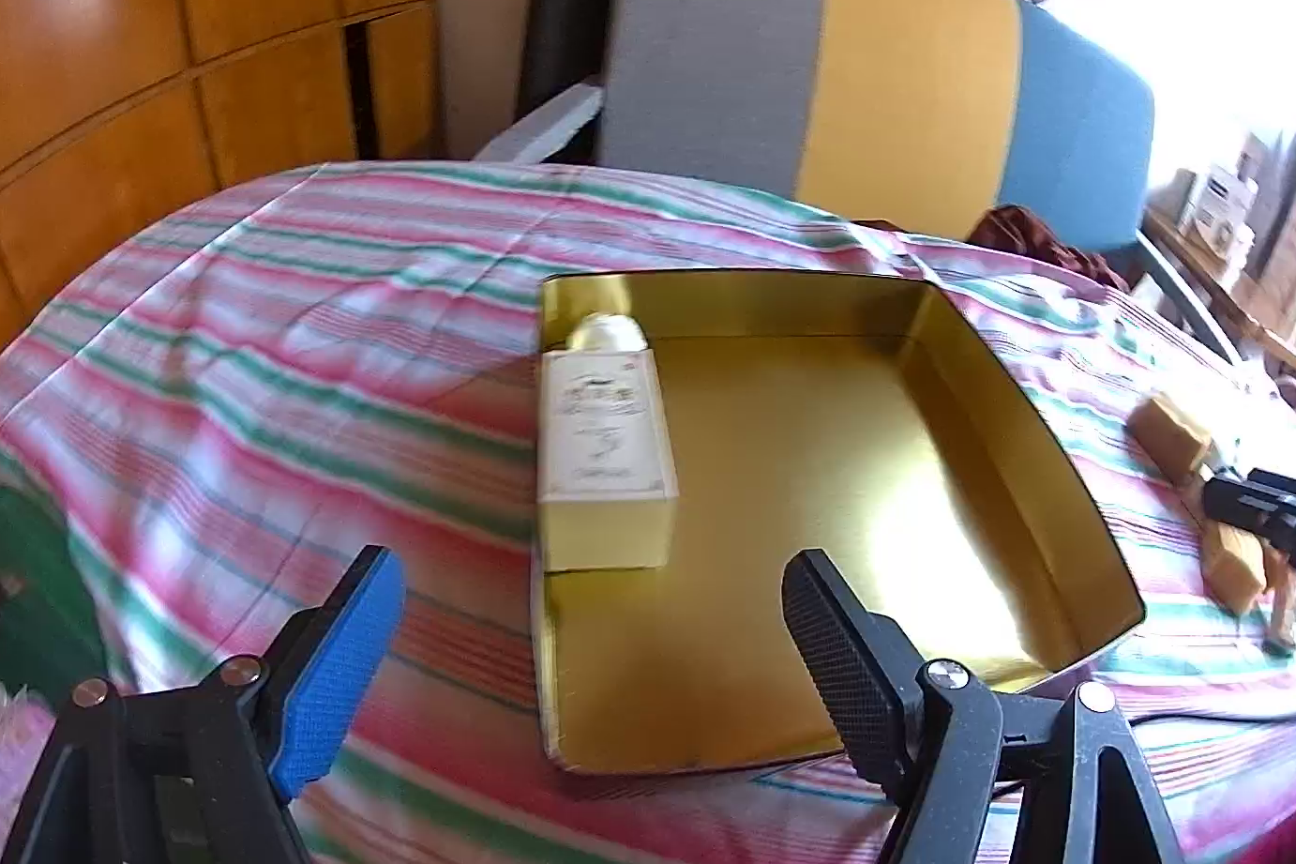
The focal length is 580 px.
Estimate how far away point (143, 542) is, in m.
0.231
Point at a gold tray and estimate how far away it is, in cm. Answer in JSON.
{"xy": [1009, 415], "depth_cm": 28.0}
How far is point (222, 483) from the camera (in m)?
0.279
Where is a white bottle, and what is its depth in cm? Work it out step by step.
Pixel: (603, 429)
Edge pixels: (539, 428), (666, 422)
Span in the image = √((666 − 539)² + (428 − 422)²) = 127 px
True span ≈ 5.4 cm
Distance = focal length × true span ÷ span in the image = 580 × 5.4 ÷ 127 = 24.7 cm
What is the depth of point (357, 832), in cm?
16.0
